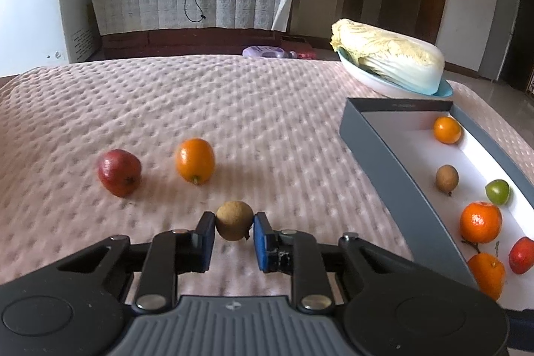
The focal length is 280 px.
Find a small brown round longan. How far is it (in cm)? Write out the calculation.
Pixel: (234, 225)
Endpoints: (234, 200), (234, 241)
Size in the image = 241 − 200 = 41 px
Real size ≈ 2.1 cm
Distance from the camera = focal length × real size / size in the image = 280 × 2.1 / 41 = 14.3 cm
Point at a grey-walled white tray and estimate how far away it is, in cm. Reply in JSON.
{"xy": [381, 158], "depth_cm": 20.1}
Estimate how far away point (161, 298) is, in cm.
6.2
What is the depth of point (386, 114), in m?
0.265
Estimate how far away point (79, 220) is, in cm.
17.9
